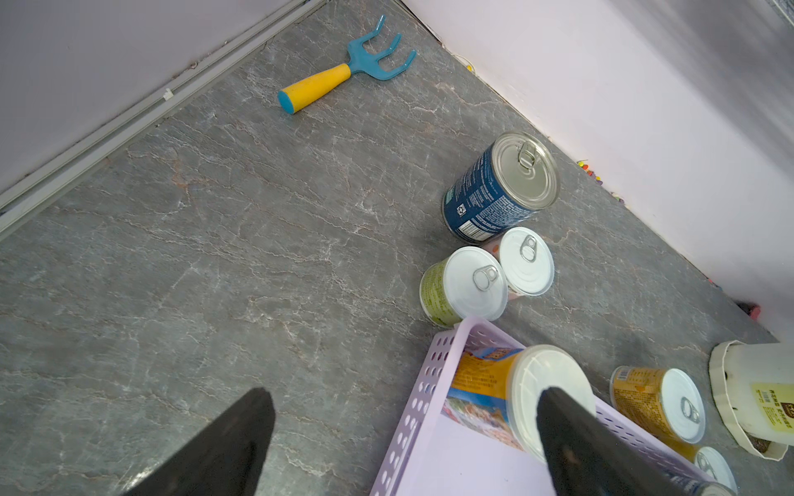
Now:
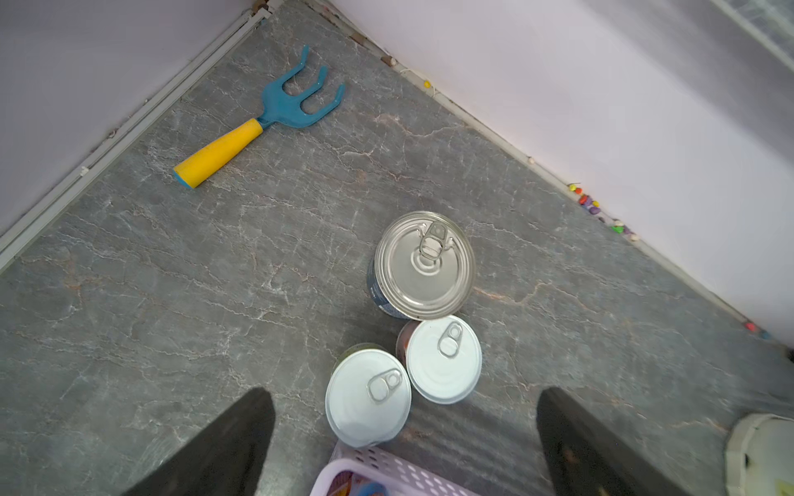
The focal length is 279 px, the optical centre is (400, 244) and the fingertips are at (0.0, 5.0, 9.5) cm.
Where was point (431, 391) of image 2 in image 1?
[520, 286]
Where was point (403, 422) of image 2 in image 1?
[503, 307]
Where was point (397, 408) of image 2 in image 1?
[498, 295]
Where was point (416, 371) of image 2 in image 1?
[507, 269]
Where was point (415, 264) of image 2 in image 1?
[518, 168]
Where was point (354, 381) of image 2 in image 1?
[462, 271]
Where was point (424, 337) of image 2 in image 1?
[510, 243]
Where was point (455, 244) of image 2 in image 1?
[542, 160]
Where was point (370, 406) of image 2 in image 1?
[476, 293]
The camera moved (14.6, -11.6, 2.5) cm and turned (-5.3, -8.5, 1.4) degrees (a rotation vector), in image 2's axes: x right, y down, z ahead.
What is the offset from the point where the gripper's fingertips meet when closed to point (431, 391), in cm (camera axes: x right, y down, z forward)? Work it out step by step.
Match in image 1: (520, 286)
Lens distortion: small
Without the rotation = (520, 286) rotated by (5.3, 8.5, -1.4) degrees = (572, 258)
Shift in x = 572 - 431 = 141 px
Pixels from centre = 572 - 400 = 172 px
Depth = (focal length * move right - pixels from centre * move ahead) / shift = (279 * 14.6 - 172 * 2.5) / 141 = (4073.4 - 430) / 141 = 3643.4 / 141 = 25.8 cm
Right of the camera ≈ 2.9 cm
Down from the camera ≈ 12.7 cm
Offset = (right, down, depth) - fingertips = (2.9, 12.7, 25.8) - (0.0, 5.0, 9.5) = (2.9, 7.7, 16.3) cm
Would the fingertips close on that exact spot? no
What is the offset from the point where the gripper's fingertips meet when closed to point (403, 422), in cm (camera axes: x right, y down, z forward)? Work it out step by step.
Match in image 1: (503, 307)
Lens distortion: small
Without the rotation = (503, 307) rotated by (5.3, 8.5, -1.4) degrees = (552, 281)
Shift in x = 552 - 403 = 149 px
Pixels from centre = 552 - 400 = 152 px
Depth = (focal length * move right - pixels from centre * move ahead) / shift = (279 * 14.6 - 152 * 2.5) / 149 = (4073.4 - 380) / 149 = 3693.4 / 149 = 24.8 cm
Right of the camera ≈ 0.3 cm
Down from the camera ≈ 14.8 cm
Offset = (right, down, depth) - fingertips = (0.3, 14.8, 24.8) - (0.0, 5.0, 9.5) = (0.3, 9.8, 15.3) cm
Would the fingertips close on that exact spot? no
